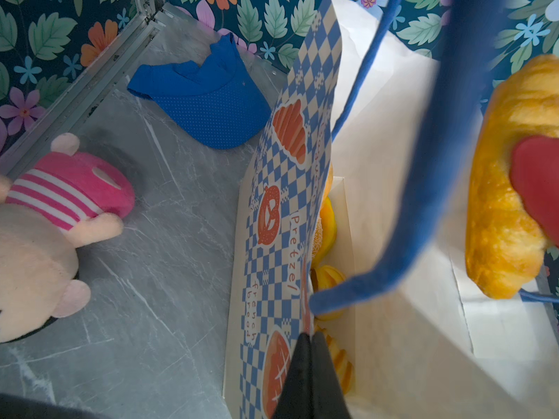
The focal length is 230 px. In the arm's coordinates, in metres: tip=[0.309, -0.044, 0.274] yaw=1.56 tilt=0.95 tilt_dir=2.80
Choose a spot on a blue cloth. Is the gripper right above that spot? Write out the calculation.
Blue cloth: pixel (205, 101)
Spot straight below the gripper: (264, 336)
Offset right in the picture ≈ -0.082 m
Offset up in the picture ≈ 0.304 m
Picture right, in the arm's axes = (cos(yaw), sin(yaw)) = (cos(1.56), sin(1.56)) = (0.011, 1.000)
Picture up, in the arm's axes = (-sin(yaw), cos(yaw)) = (-1.000, 0.011)
Move = offset right × picture right + offset up × picture up = -0.082 × (0.011, 1.000) + 0.304 × (-1.000, 0.011) = (-0.305, -0.079) m
New position = tip + move = (0.309, -0.044) + (-0.305, -0.079) = (0.004, -0.123) m
Distance to move = √((-0.305)² + (-0.079)²) = 0.315 m
Lined up (within 0.02 m)? 0.315 ≥ 0.02, so no
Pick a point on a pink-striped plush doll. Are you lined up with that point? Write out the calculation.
Pink-striped plush doll: pixel (45, 224)
Spot straight below the gripper: (264, 336)
Offset right in the picture ≈ -0.184 m
Offset up in the picture ≈ 0.086 m
Picture right, in the arm's axes = (cos(yaw), sin(yaw)) = (cos(1.56), sin(1.56)) = (0.011, 1.000)
Picture up, in the arm's axes = (-sin(yaw), cos(yaw)) = (-1.000, 0.011)
Move = offset right × picture right + offset up × picture up = -0.184 × (0.011, 1.000) + 0.086 × (-1.000, 0.011) = (-0.088, -0.183) m
New position = tip + move = (0.309, -0.044) + (-0.088, -0.183) = (0.221, -0.227) m
Distance to move = √((-0.088)² + (-0.183)²) = 0.203 m
Lined up (within 0.02 m)? 0.203 ≥ 0.02, so no
